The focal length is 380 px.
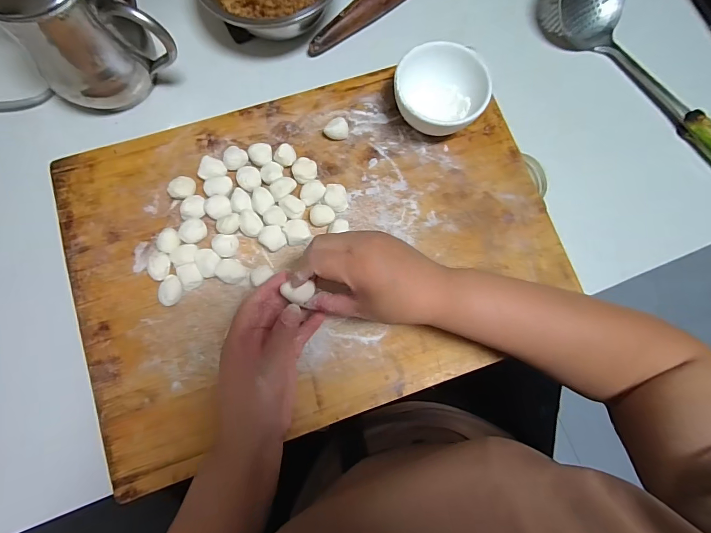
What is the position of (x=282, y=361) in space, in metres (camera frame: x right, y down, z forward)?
(-0.058, 0.075, 0.301)

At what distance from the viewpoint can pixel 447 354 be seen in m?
0.386

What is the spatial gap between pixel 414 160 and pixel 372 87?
4.12 inches

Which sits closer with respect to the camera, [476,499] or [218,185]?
[476,499]

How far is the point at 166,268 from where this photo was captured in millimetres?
381

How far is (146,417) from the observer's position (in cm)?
36.4

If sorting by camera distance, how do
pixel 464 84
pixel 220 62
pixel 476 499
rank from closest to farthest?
pixel 476 499, pixel 464 84, pixel 220 62

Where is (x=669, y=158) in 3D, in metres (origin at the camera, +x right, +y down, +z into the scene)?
(0.394, -0.136, 0.478)

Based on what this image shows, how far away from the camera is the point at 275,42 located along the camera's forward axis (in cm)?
47.4

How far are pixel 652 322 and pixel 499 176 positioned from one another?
206mm

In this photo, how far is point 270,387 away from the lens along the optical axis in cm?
29.2

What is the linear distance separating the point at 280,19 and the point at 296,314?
0.347 meters

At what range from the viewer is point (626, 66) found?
1.580 feet

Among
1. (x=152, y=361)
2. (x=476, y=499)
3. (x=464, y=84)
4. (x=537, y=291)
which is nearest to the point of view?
(x=476, y=499)

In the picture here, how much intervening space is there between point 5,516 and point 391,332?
433mm

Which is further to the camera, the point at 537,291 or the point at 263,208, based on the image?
the point at 263,208

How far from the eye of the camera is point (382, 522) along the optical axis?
25.0 cm

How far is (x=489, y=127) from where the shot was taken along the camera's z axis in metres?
0.441

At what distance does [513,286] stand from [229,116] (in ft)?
1.152

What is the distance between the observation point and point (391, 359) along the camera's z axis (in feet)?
1.254

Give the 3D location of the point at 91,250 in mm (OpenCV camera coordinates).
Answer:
(-273, -16, 393)

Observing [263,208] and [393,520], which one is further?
[263,208]

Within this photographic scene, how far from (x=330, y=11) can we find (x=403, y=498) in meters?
0.528
